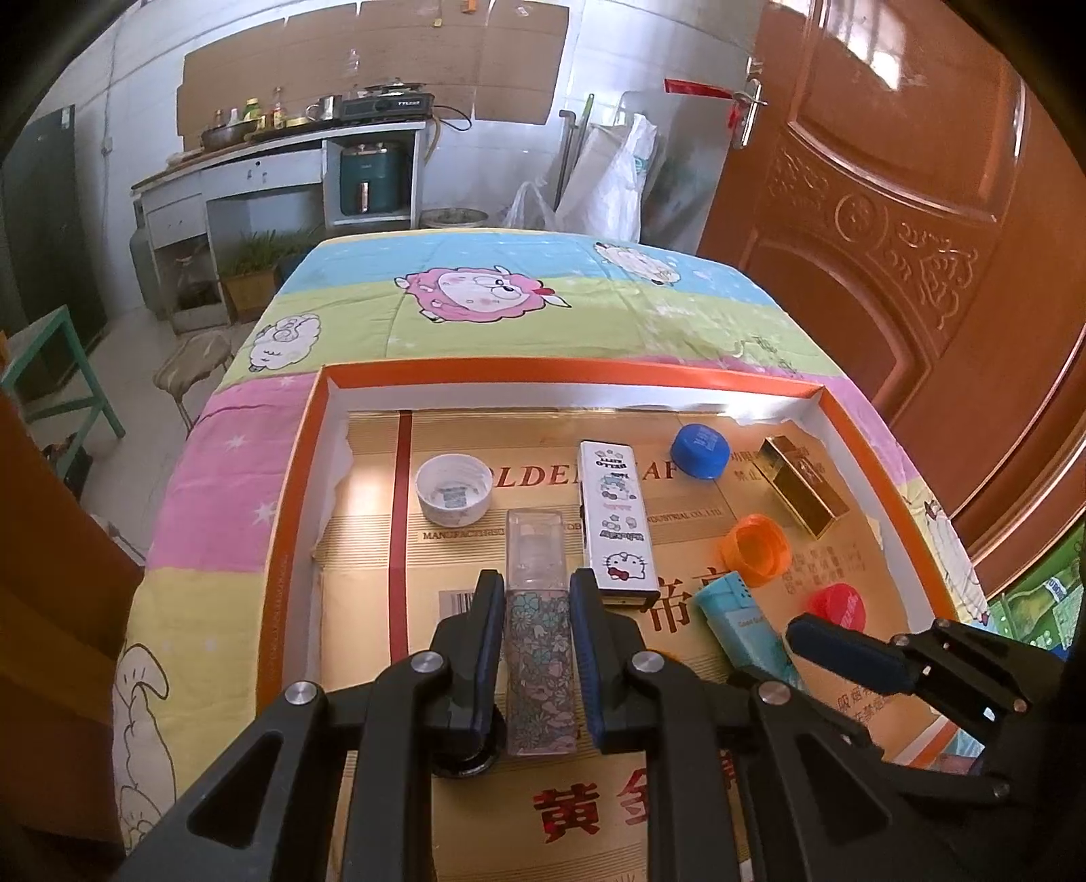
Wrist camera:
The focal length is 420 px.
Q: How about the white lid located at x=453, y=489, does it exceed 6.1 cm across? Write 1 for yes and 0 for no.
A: 0
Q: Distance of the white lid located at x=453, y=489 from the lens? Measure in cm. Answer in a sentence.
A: In camera coordinates, the white lid located at x=453, y=489 has a depth of 15.9 cm.
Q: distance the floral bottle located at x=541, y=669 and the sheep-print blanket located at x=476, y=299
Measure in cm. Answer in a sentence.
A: A straight line from the floral bottle located at x=541, y=669 to the sheep-print blanket located at x=476, y=299 would be 26.2 cm long.
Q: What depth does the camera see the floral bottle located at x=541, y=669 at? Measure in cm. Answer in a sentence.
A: Looking through the camera, the floral bottle located at x=541, y=669 is about 11.0 cm away.
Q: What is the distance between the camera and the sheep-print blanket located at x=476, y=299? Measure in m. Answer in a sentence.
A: The distance between the lens and the sheep-print blanket located at x=476, y=299 is 0.289 m.
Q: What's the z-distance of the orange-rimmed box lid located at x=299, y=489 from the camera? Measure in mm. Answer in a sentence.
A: From where the picture was taken, the orange-rimmed box lid located at x=299, y=489 is about 136 mm away.
